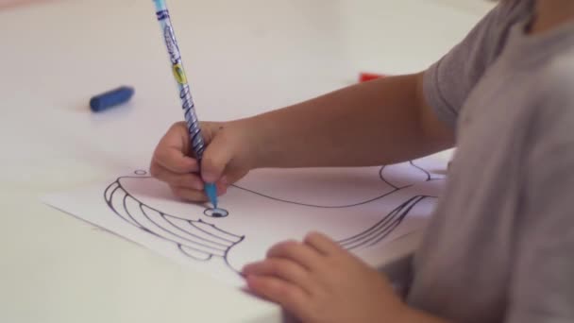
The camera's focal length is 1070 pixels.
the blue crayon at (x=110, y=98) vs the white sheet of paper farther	the blue crayon
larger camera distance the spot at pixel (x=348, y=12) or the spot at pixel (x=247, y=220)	the spot at pixel (x=348, y=12)
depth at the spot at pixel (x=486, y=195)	23.7 in
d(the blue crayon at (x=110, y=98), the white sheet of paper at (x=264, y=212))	8.4 in
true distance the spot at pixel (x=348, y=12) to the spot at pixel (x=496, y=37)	16.0 in
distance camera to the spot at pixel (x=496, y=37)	27.4 in
